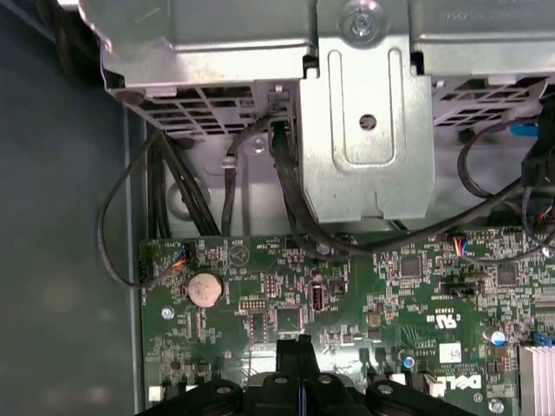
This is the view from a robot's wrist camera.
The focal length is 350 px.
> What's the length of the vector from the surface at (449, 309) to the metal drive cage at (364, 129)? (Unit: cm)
14.0 centimeters
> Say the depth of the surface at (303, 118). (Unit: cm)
12.6 centimeters
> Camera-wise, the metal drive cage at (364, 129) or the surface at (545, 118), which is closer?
the metal drive cage at (364, 129)
